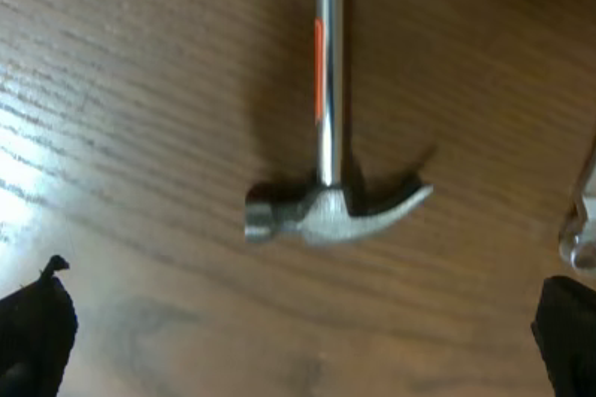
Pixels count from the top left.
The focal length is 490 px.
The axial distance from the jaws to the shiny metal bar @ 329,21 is 8.6 centimeters.
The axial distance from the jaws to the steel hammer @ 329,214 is 6.9 centimeters.
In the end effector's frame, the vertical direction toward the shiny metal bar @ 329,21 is up.
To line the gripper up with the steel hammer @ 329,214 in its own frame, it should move 1.0 centimeters to the right and 2.1 centimeters down.
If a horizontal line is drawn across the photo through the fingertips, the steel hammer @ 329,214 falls above it.
